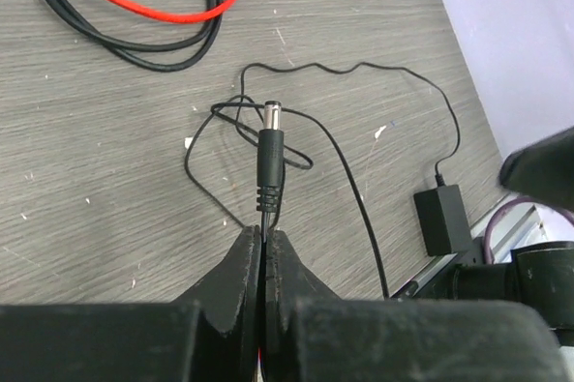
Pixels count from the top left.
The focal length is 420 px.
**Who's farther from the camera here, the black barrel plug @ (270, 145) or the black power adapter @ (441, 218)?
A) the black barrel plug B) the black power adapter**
B

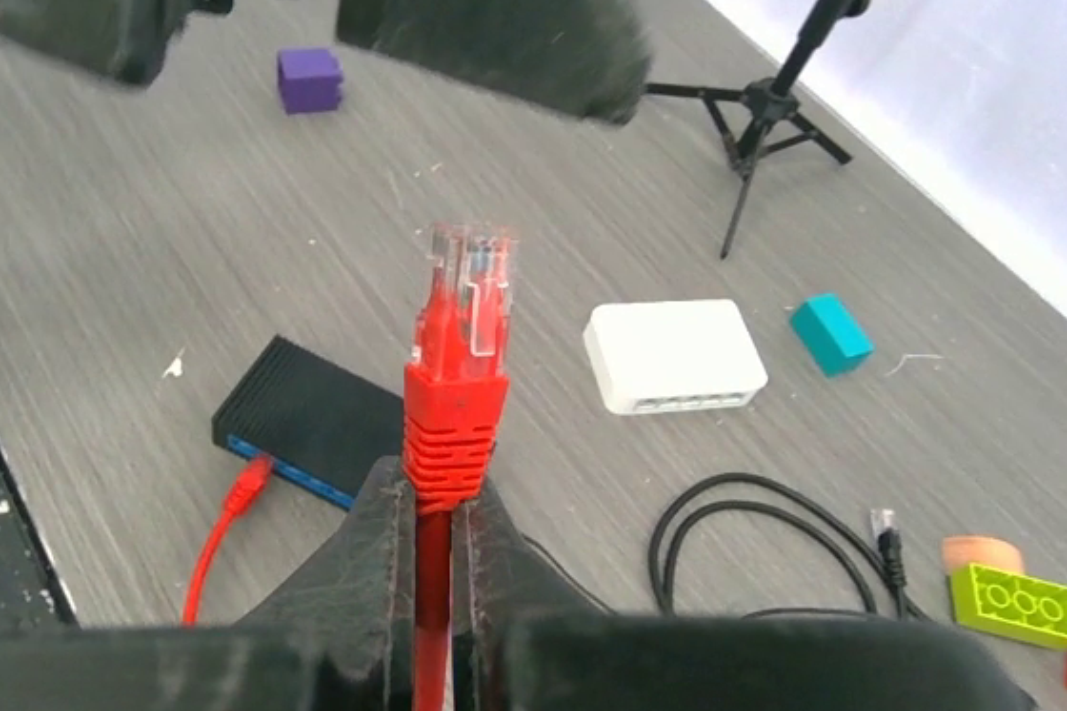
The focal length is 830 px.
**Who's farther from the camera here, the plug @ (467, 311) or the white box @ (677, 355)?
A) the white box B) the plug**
A

